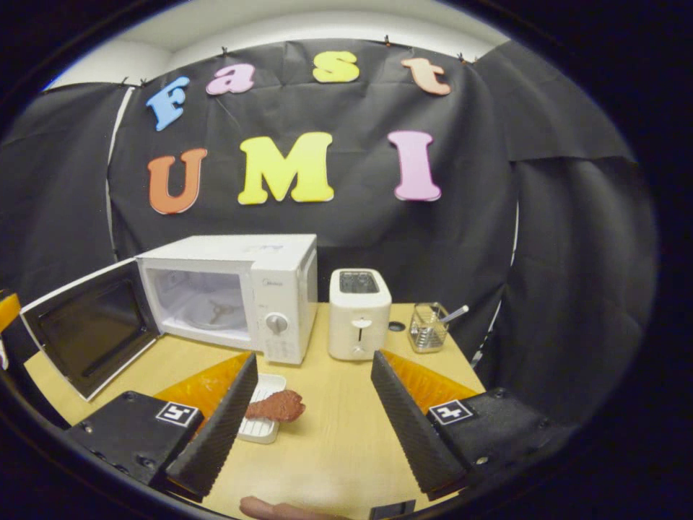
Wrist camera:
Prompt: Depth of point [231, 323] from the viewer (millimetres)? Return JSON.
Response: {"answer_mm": 510}

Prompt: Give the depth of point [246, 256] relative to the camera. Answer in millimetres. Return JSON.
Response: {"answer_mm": 439}

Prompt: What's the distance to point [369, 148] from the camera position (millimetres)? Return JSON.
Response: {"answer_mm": 750}

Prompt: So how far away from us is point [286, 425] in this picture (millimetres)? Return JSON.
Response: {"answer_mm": 280}

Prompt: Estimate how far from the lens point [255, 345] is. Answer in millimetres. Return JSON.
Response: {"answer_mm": 464}

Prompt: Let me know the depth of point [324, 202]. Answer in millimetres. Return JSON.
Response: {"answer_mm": 794}

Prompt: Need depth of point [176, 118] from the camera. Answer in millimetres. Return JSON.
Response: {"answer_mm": 640}

